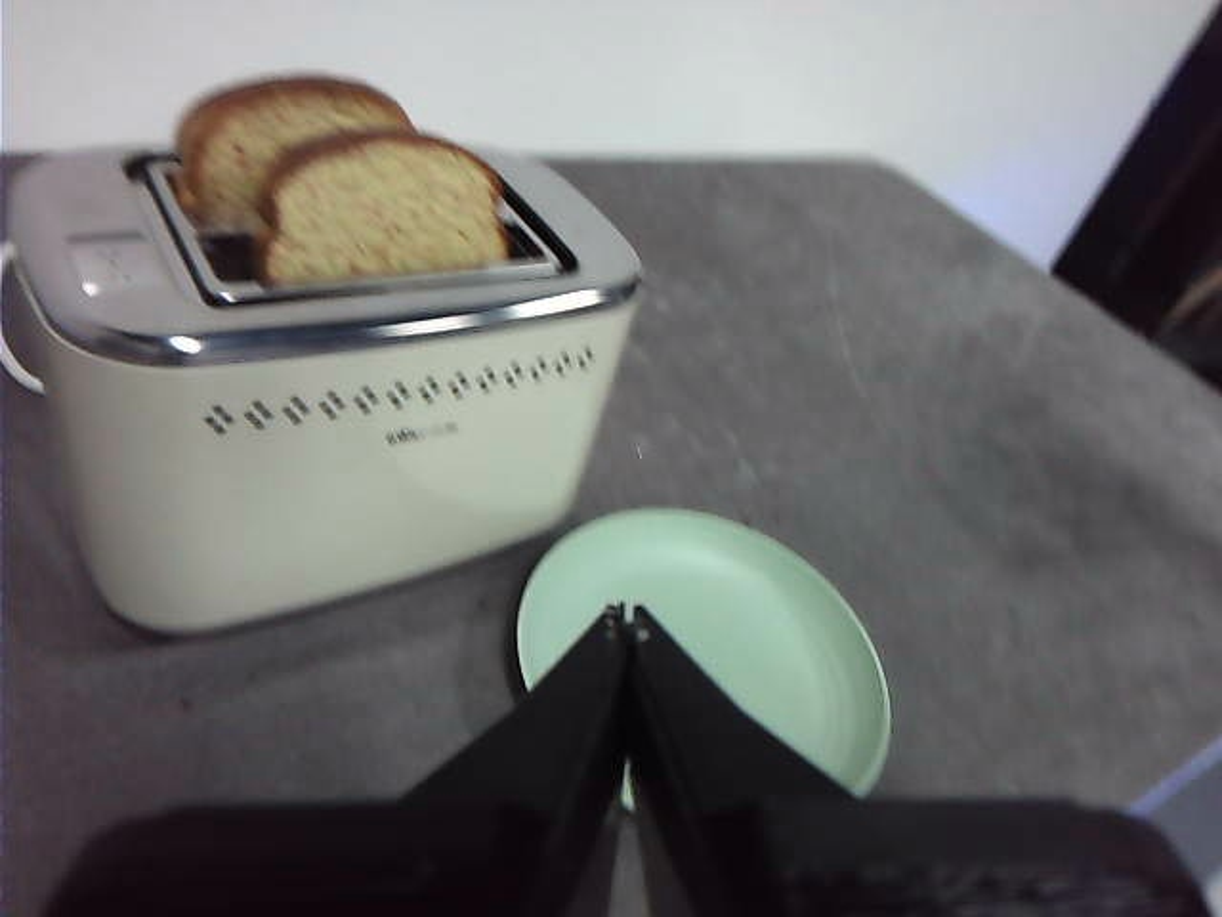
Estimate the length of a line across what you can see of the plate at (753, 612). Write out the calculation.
True size ≈ 20.6 cm
Edge pixels: (533, 574), (884, 687)
Size in the image = √((884 − 533)² + (687 − 574)²) = 369 px
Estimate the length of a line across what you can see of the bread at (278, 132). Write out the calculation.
True size ≈ 8.8 cm
Edge pixels: (179, 198), (354, 82)
Size in the image = √((354 − 179)² + (198 − 82)²) = 210 px
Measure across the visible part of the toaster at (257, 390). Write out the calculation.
True size ≈ 23.6 cm
Edge pixels: (46, 390), (608, 390)
Size in the image = 608 − 46 = 562 px
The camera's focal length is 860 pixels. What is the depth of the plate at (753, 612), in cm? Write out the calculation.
Depth = focal length × true size ÷ size in the image = 860 × 20.6 ÷ 369 = 48.0 cm
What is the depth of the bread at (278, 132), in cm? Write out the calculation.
Depth = focal length × true size ÷ size in the image = 860 × 8.8 ÷ 210 = 36.0 cm
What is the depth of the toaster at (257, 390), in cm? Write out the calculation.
Depth = focal length × true size ÷ size in the image = 860 × 23.6 ÷ 562 = 36.1 cm
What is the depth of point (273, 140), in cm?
35.9
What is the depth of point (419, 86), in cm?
81.0
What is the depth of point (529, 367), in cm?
38.8
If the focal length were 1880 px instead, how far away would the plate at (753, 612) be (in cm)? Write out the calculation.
Depth = focal length × true size ÷ size in the image = 1880 × 20.6 ÷ 369 = 105.0 cm
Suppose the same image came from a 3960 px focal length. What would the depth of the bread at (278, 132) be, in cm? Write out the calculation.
Depth = focal length × true size ÷ size in the image = 3960 × 8.8 ÷ 210 = 165.9 cm
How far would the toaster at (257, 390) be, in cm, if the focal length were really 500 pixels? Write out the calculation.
Depth = focal length × true size ÷ size in the image = 500 × 23.6 ÷ 562 = 21.0 cm
